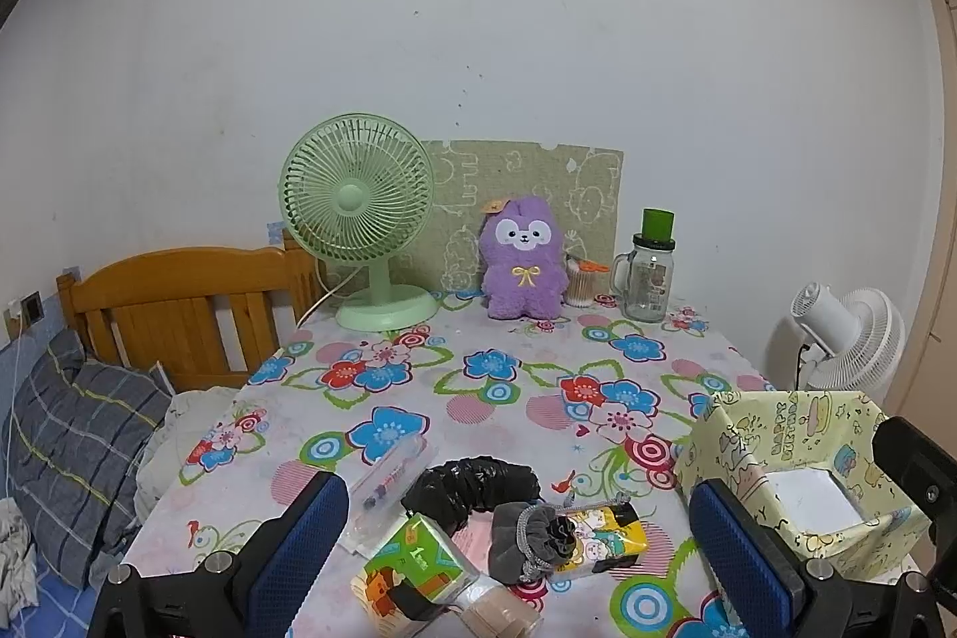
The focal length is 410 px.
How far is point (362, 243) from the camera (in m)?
0.51
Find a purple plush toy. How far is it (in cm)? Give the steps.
Position in the image: (521, 245)
Opposite edges: (485, 261), (564, 256)
Size in pixels = √((564 - 485)² + (261 - 256)²) = 79 px
Real size ≈ 13.1 cm
Distance from the camera = focal length × real size / size in pixels = 410 × 13.1 / 79 = 68.0 cm
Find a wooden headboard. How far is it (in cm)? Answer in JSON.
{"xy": [172, 290], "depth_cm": 67.3}
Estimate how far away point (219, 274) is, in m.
0.68
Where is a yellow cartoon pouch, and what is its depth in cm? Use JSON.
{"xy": [778, 444], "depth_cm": 30.9}
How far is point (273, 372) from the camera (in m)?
0.48
